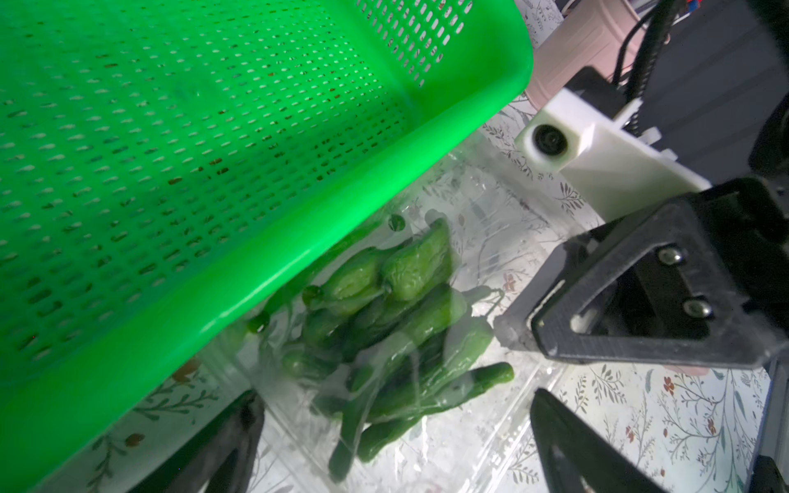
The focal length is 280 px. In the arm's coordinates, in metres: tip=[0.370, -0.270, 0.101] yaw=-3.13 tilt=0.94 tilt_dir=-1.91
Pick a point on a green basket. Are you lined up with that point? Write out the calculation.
Green basket: pixel (212, 130)
Spot straight below the gripper: (336, 388)
Error right in the picture: about -0.092 m
Error up in the picture: about 0.140 m
Picture right, in the arm's axes = (cos(yaw), sin(yaw)) = (cos(-3.13), sin(-3.13)) = (-1.000, -0.012)
Picture up, in the arm's axes = (-sin(yaw), cos(yaw)) = (0.012, -1.000)
Move = error right * picture right + error up * picture up = -0.092 * (-1.000, -0.012) + 0.140 * (0.012, -1.000) = (0.094, -0.139) m
Target = tip + move = (0.370, -0.270) + (0.094, -0.139) = (0.464, -0.409) m
Distance to move = sqrt(0.094^2 + (-0.139)^2) = 0.168 m
Lined up (within 0.02 m)? 0.168 >= 0.02, so no
